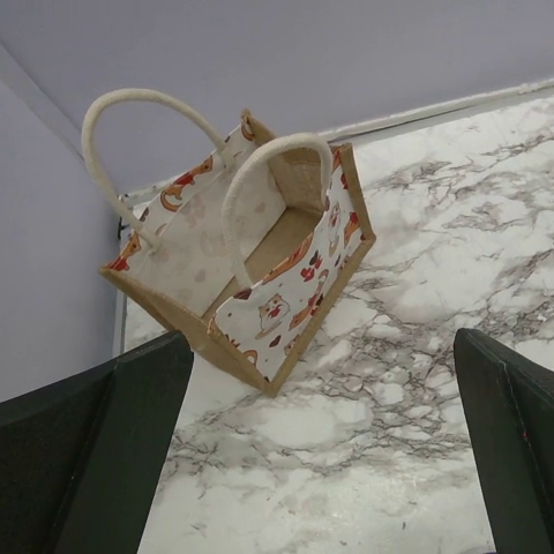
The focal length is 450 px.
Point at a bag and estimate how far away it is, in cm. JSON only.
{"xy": [253, 248], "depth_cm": 55.8}
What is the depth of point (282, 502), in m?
0.418
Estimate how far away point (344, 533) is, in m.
0.397
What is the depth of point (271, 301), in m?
0.383
